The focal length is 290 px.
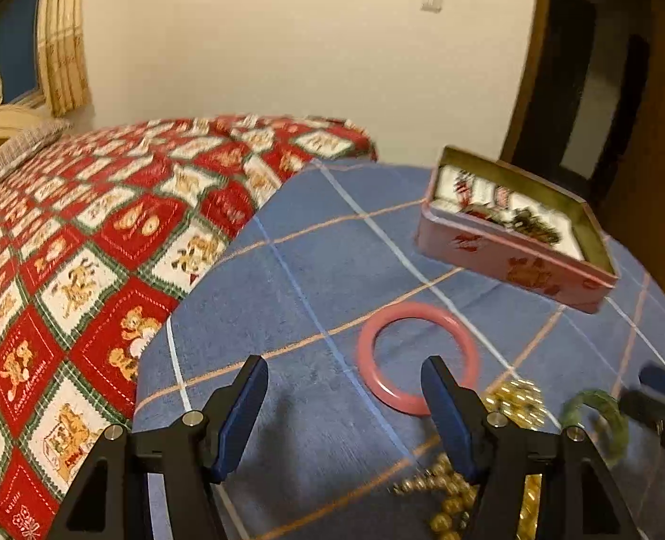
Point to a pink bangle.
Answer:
(415,357)

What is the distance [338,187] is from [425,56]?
1164mm

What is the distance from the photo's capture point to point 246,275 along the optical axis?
20.1 centimetres

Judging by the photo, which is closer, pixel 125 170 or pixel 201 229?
pixel 201 229

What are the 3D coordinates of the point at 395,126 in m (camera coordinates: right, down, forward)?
(0.296, -0.690, 1.258)

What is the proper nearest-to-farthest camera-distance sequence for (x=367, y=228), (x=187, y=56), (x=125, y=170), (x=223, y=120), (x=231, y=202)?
1. (x=367, y=228)
2. (x=231, y=202)
3. (x=125, y=170)
4. (x=223, y=120)
5. (x=187, y=56)

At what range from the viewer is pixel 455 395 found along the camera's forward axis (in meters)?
0.08

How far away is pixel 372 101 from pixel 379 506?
143.9 centimetres

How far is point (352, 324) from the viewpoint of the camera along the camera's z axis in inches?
7.11

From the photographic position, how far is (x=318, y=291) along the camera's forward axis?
197mm

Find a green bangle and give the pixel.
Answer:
[598, 420]

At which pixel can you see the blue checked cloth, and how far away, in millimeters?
(320, 261), 217 millimeters

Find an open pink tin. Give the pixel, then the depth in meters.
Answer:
(513, 238), 0.192 meters

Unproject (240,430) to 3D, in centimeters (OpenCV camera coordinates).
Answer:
(-2.9, 5.0, 7.9)

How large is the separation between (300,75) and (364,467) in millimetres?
1535

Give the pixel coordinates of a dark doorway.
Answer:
(591, 99)

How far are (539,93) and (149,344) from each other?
3130 millimetres

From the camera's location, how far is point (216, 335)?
0.16 metres

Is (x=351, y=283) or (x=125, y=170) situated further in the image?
(x=125, y=170)

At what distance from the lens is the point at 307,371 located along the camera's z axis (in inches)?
6.09

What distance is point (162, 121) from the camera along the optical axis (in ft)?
2.08

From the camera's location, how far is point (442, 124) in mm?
1169
